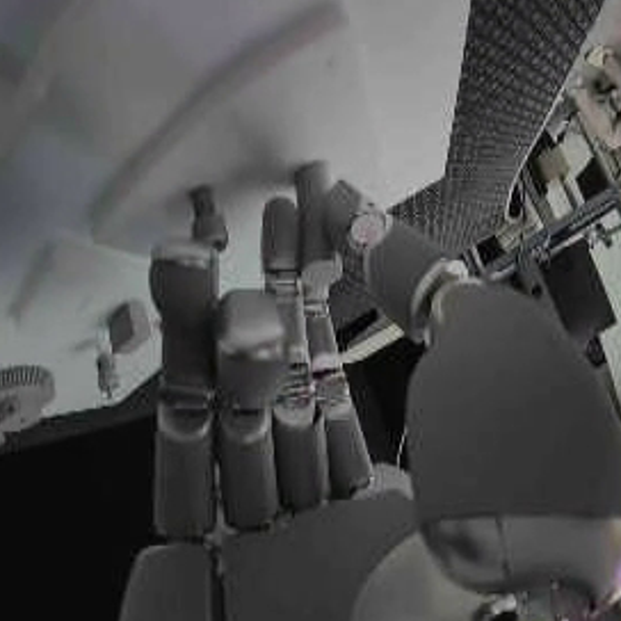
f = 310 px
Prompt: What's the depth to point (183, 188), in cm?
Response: 11.1 cm

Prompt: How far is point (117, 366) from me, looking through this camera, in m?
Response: 0.236 m

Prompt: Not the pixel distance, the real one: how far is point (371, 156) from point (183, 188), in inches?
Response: 3.8 in

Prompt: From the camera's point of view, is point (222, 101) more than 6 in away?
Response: no

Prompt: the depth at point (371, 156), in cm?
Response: 15.6 cm

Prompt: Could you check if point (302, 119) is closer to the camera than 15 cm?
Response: yes

